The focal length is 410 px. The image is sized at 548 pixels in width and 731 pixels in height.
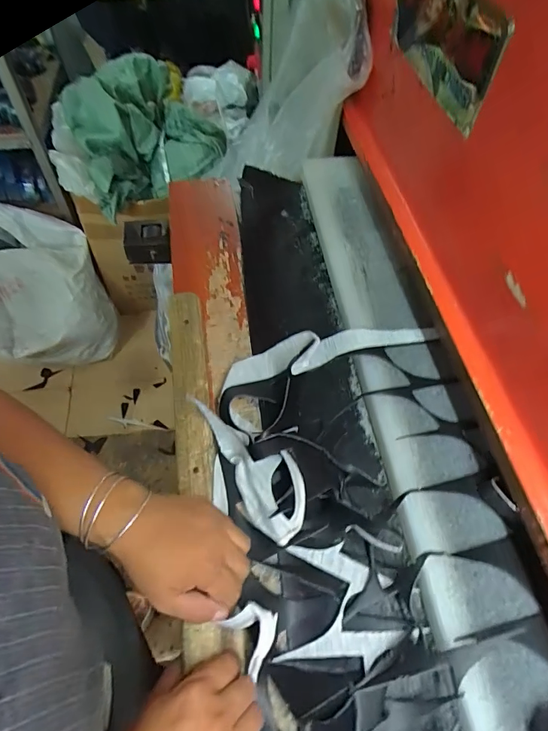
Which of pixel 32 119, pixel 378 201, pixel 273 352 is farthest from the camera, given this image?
pixel 32 119

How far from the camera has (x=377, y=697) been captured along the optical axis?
14.61 inches

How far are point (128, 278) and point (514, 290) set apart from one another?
1.381 metres

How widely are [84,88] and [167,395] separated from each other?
0.993 metres

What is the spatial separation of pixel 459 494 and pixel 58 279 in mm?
1388

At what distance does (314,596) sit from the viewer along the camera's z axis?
16.10 inches

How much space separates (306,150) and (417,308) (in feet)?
1.099

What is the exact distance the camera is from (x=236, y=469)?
17.73 inches

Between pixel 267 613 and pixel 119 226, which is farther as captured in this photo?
pixel 119 226

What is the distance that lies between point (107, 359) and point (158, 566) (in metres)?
1.388

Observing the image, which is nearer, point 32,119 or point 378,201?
point 378,201

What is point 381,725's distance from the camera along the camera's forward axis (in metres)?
0.360

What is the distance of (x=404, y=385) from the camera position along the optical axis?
51.6 centimetres

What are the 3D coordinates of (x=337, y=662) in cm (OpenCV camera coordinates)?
(5.9, 27.4, 38.1)

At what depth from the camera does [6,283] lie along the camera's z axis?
1.367 metres

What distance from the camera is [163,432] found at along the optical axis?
4.992 ft

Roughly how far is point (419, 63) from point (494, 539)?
0.611 m

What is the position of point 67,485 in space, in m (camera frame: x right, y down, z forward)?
(-0.179, 0.104, 0.360)

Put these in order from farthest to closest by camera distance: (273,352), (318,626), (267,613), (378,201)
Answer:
(378,201) > (273,352) > (318,626) > (267,613)

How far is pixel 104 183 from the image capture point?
1.144m

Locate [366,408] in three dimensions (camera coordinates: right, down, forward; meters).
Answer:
(0.115, 0.053, 0.516)

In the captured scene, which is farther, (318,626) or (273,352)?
(273,352)

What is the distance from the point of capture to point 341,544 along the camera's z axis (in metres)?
0.439
